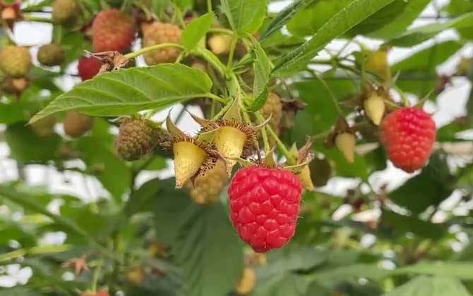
Would the unripe green raspberry at pixel <135, 139> make it through a 1 inch-wide passage?
Options: Yes | No
Yes
Would the ripe red raspberry at pixel <265, 206> make it through a 2 inches-wide passage?
Options: No | Yes
Yes
Check the length of the green leaf at pixel <133, 90>.
Options: 2 inches | 4 inches
2 inches
How far away does the green stem at pixel <152, 49> sit from the point where this was shot?
Options: 149 inches | 69 inches | 32 inches | 15 inches
15 inches
